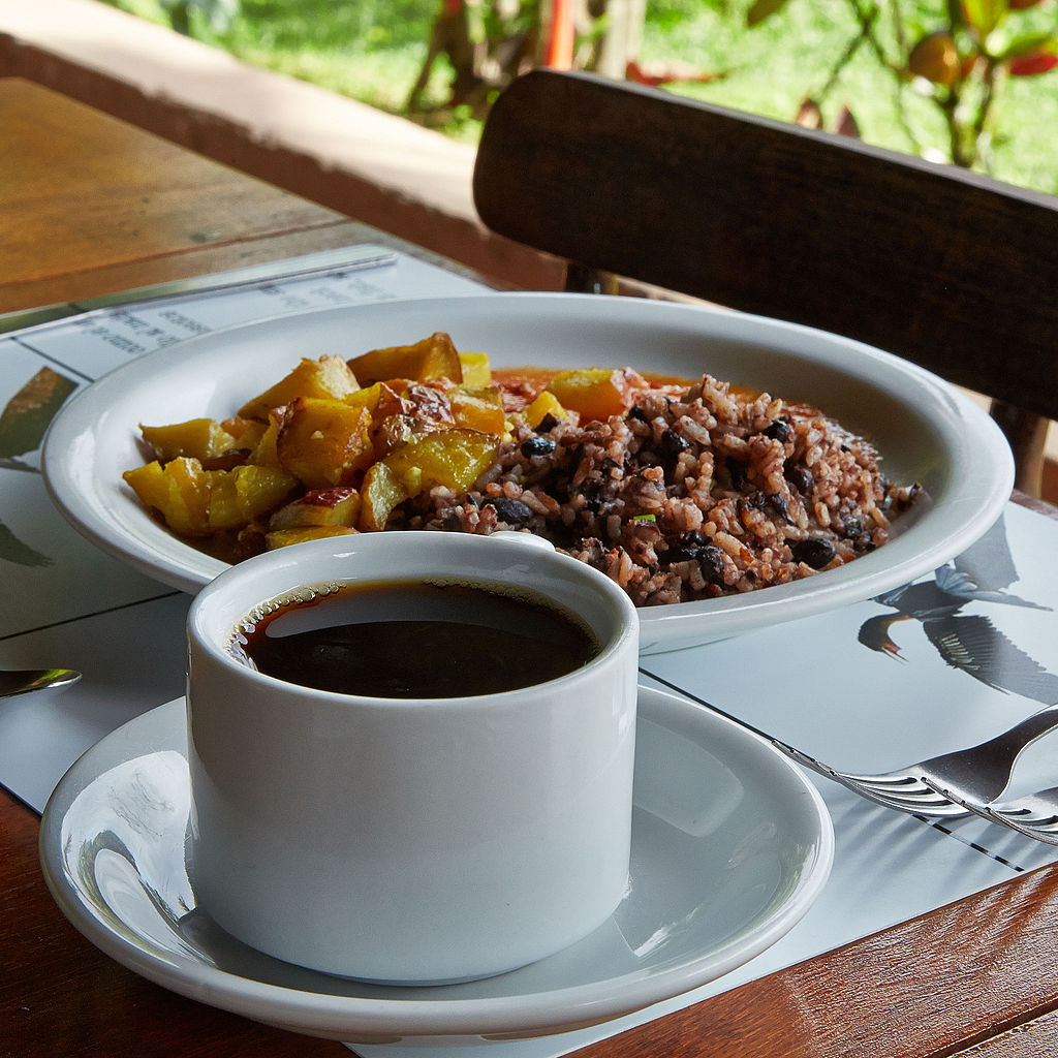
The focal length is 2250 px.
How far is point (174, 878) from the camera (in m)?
0.427
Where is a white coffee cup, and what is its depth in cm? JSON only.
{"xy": [409, 780], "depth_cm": 39.6}
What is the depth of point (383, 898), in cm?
40.2
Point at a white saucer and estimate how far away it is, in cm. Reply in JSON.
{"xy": [644, 956], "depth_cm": 41.1}
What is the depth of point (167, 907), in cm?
41.8
